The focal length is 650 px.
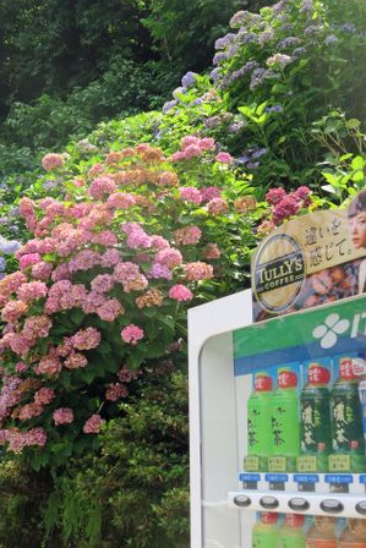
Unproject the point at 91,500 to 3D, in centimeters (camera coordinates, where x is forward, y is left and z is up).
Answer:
(353, 50, -124)

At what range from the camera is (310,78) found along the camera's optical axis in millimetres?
5957

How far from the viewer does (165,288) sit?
3.77 meters

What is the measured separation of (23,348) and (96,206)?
36.8 inches

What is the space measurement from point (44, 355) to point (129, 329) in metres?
0.53

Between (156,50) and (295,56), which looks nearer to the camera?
(295,56)

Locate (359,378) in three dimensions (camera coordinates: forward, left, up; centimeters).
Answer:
(206, -54, -32)

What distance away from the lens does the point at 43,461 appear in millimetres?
3756

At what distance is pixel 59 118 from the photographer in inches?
430

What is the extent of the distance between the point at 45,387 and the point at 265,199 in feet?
7.82

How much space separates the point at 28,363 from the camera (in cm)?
374

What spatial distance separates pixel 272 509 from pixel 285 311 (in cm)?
62

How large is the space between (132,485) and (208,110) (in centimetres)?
393

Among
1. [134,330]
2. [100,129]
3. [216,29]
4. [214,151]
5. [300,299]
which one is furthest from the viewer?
[216,29]

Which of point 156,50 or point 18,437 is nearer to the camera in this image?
point 18,437

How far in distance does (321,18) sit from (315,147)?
1360 mm

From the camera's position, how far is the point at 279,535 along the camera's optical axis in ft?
7.20

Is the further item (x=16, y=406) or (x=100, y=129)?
(x=100, y=129)

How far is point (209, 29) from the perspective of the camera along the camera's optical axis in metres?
11.2

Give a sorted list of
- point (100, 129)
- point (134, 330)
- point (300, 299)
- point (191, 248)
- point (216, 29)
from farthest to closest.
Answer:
point (216, 29) → point (100, 129) → point (191, 248) → point (134, 330) → point (300, 299)

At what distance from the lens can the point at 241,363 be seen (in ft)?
8.29

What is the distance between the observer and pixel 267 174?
5530mm

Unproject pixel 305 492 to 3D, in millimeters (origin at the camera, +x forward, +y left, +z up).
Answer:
(1982, -368, -658)
